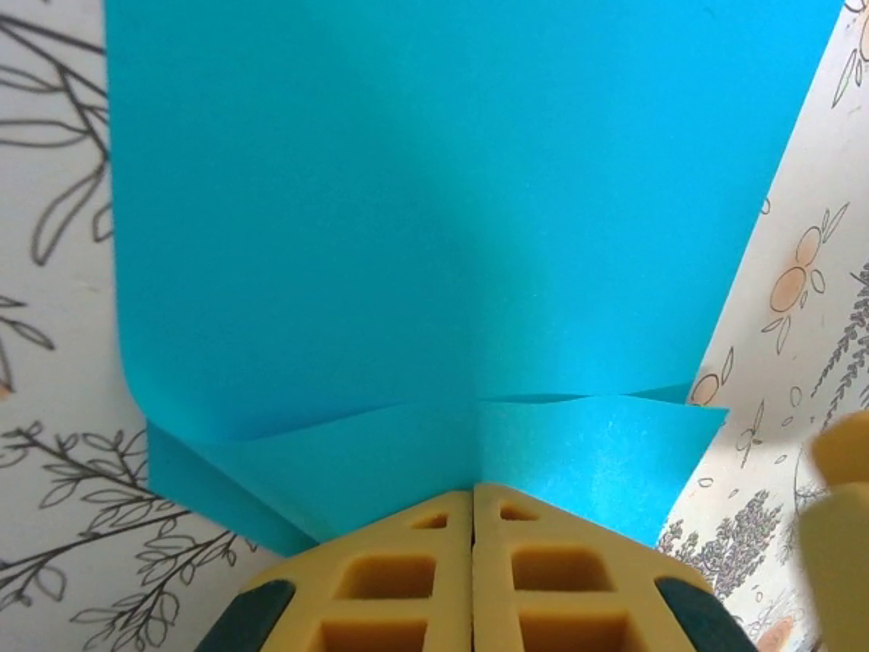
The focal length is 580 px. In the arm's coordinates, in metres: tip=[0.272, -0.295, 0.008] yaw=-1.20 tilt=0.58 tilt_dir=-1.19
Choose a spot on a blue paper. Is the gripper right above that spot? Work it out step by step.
Blue paper: pixel (438, 200)
Where the gripper would land: (468, 512)
Offset right in the picture ≈ -0.004 m
Offset up in the picture ≈ 0.054 m
Picture right, in the arm's axes = (cos(yaw), sin(yaw)) = (cos(-1.20), sin(-1.20)) = (0.362, -0.932)
Picture up, in the arm's axes = (-sin(yaw), cos(yaw)) = (0.932, 0.362)
Move = offset right × picture right + offset up × picture up = -0.004 × (0.362, -0.932) + 0.054 × (0.932, 0.362) = (0.049, 0.023) m
Goal = tip + move = (0.272, -0.295) + (0.049, 0.023) = (0.321, -0.272) m
Distance to move = √(0.049² + 0.023²) = 0.054 m
Lined up (within 0.02 m)? 0.054 ≥ 0.02, so no
